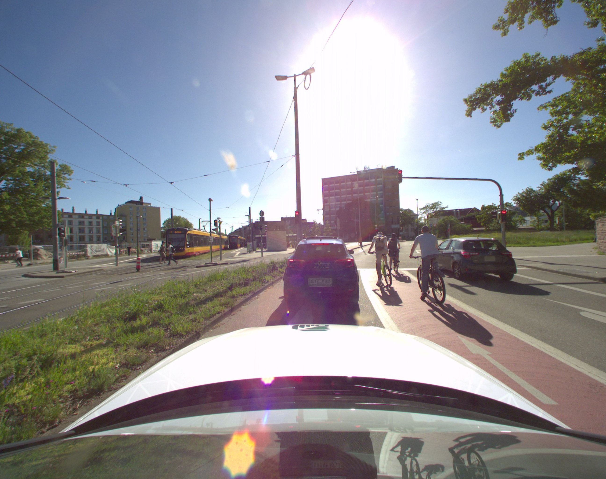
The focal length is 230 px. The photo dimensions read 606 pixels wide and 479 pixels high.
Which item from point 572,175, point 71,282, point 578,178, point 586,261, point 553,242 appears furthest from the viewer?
point 553,242

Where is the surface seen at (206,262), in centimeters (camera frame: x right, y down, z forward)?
(-839, 196, 1893)

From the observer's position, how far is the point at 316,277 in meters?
5.09

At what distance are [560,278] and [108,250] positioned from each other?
47.0 metres

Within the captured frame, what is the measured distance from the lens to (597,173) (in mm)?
11435

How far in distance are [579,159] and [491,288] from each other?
11076 mm

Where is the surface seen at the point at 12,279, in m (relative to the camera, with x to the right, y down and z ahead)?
(-15.68, 2.19, 12.08)

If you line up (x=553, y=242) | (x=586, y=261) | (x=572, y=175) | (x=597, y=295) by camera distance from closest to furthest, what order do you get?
(x=597, y=295)
(x=586, y=261)
(x=572, y=175)
(x=553, y=242)

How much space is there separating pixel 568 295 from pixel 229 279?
9.01 metres

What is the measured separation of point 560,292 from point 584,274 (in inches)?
147

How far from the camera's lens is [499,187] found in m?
15.1

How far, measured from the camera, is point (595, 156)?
418 inches

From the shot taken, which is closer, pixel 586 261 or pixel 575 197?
pixel 586 261

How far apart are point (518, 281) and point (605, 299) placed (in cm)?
234

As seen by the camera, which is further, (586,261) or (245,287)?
(586,261)

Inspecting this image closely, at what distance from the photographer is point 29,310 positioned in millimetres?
5595

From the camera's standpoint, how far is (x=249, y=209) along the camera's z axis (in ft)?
122

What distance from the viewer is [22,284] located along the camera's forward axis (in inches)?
412

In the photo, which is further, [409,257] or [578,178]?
[578,178]

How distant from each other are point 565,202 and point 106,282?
949 inches

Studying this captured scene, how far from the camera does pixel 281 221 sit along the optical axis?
2782 inches

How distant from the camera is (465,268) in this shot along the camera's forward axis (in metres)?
7.70

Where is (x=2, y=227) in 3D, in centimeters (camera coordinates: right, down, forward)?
(-4543, -161, 3383)
